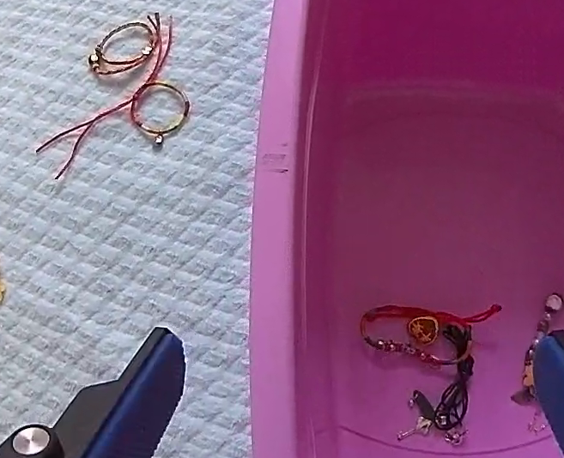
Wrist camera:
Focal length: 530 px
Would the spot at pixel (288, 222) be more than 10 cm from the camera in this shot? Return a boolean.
True
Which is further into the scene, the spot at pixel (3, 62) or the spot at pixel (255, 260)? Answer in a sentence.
The spot at pixel (3, 62), it's more distant.
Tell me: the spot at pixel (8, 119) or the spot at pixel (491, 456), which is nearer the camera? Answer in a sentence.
The spot at pixel (491, 456) is closer to the camera.
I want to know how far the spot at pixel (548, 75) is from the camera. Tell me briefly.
Around 36.0 cm.
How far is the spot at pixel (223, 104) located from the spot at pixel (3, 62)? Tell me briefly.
Best guess: 23.0 cm.
